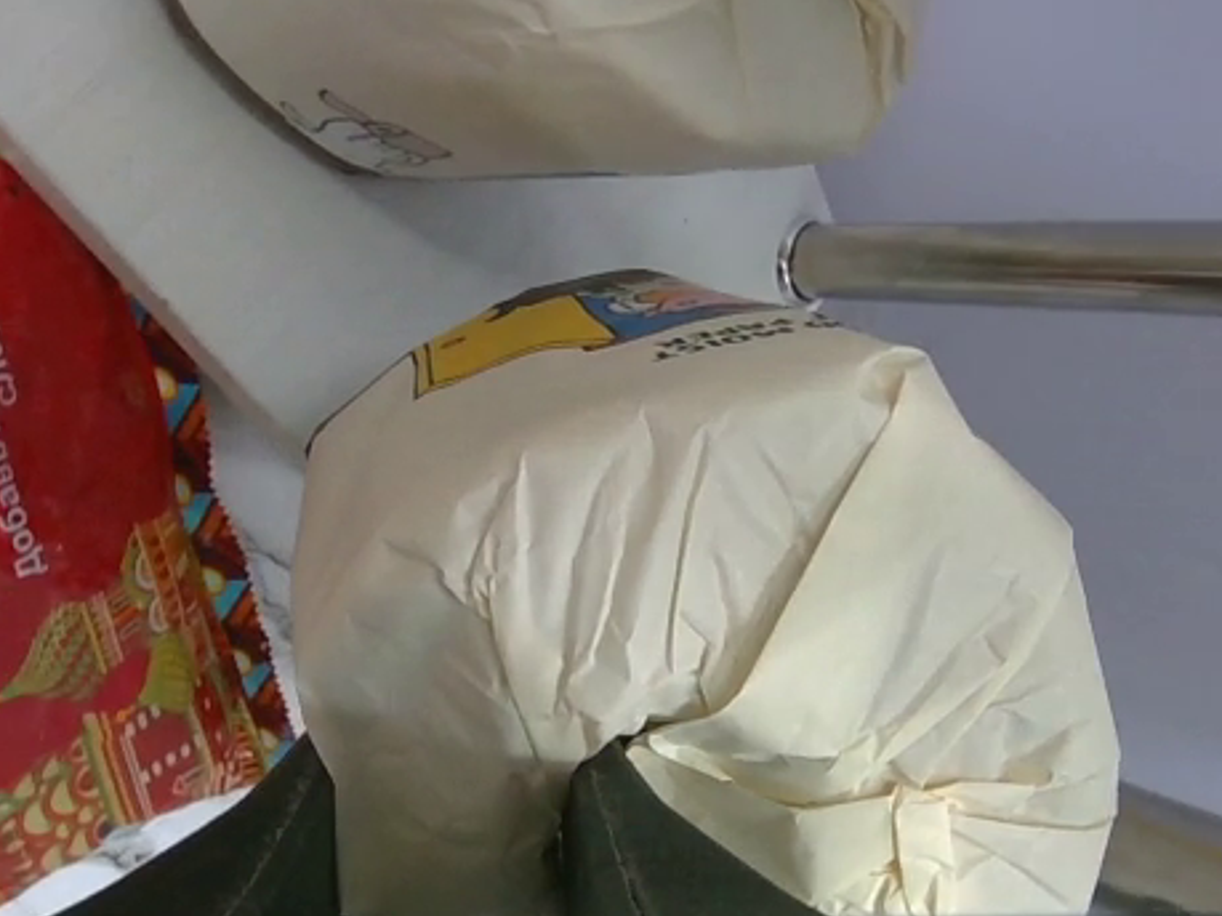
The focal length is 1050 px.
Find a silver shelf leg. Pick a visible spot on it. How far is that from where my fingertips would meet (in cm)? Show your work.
Where the fingertips would meet: at (462, 735), depth ~ 14.9 cm
Silver shelf leg: at (1210, 270), depth ~ 26.1 cm
Forward = object depth - fingertip depth = 26.1 - 14.9 = 11.2 cm
Right of the fingertips ~ 18.4 cm
Down from the fingertips ~ -10.2 cm
Total distance = sqrt(forward**2 + right**2 + down**2) = sqrt(11.2**2 + 18.4**2 + (-10.2)**2) = 23.8 cm
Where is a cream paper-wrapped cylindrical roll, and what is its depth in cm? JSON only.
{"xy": [690, 523], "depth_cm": 11.9}
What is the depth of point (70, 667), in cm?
24.4
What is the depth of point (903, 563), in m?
0.13
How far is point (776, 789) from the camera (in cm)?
13.4
